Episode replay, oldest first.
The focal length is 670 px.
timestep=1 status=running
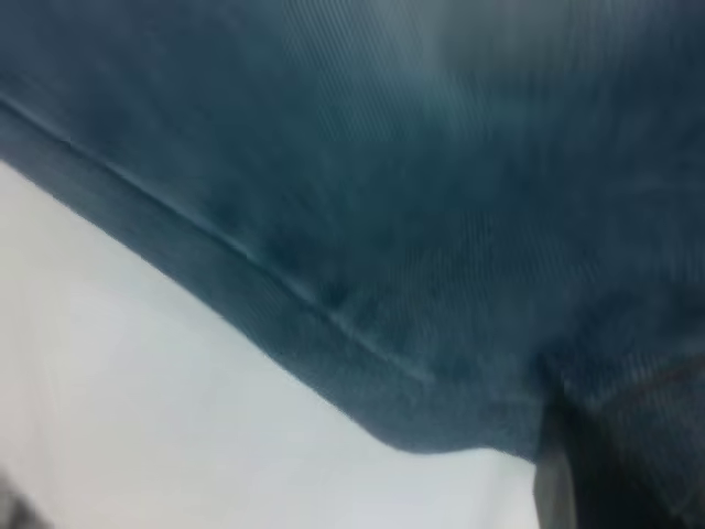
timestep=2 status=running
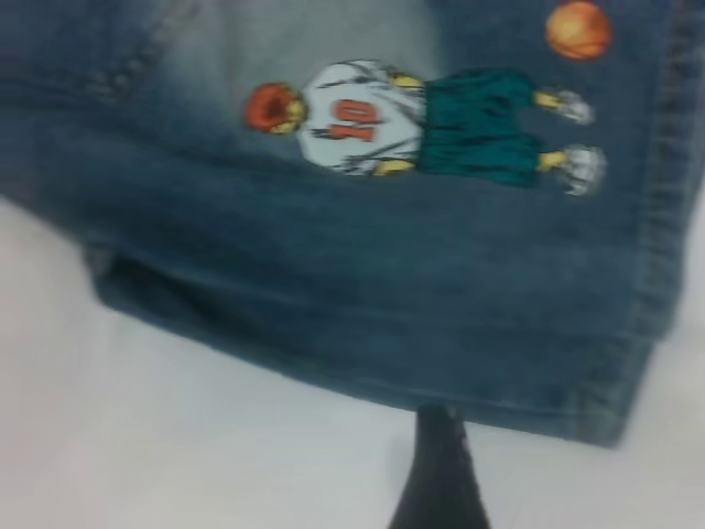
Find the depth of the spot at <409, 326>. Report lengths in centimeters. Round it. I'd estimate 32 centimeters.
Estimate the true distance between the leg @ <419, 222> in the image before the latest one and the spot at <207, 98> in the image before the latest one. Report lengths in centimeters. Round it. Looks like 6 centimeters.
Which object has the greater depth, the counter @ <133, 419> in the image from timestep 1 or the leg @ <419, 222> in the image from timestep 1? Farther: the counter
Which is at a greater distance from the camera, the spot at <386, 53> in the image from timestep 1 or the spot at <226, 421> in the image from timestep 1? It's the spot at <226, 421> in the image from timestep 1.
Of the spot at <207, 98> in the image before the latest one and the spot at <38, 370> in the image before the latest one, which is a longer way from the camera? The spot at <38, 370> in the image before the latest one sits farther back.
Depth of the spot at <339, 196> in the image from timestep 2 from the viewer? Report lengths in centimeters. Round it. Estimated at 32 centimeters.
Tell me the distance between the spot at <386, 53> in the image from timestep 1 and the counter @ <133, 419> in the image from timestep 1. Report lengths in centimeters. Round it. I'd say 13 centimeters.
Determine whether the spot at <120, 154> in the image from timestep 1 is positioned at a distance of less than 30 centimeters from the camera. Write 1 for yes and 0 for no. 1
